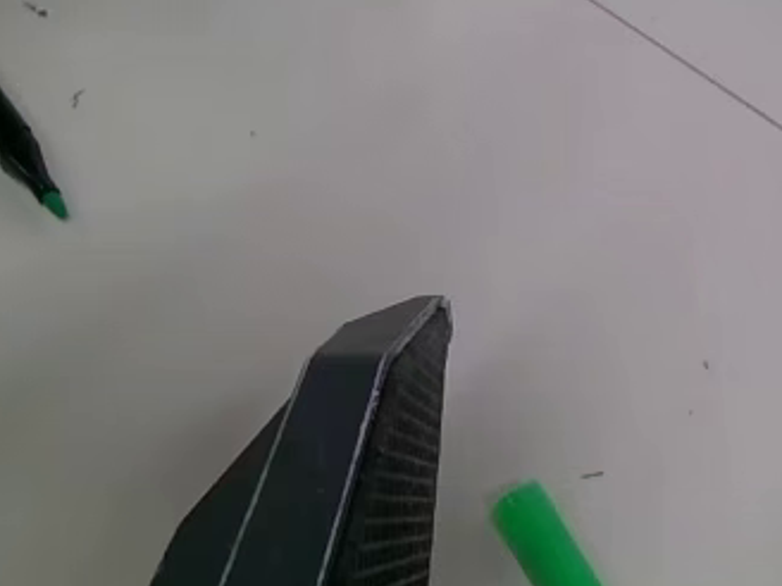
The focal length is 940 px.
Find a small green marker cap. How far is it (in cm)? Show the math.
Position in the image: (525, 513)
Opposite edges: (527, 577), (577, 546)
Apparent span = √((577 − 527)² + (577 − 546)²) = 59 px
True span ≈ 1.2 cm
Depth = focal length × true span ÷ apparent span = 940 × 1.2 ÷ 59 = 19.1 cm
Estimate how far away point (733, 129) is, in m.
0.322
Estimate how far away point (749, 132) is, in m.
0.324
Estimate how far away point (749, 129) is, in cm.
32.5
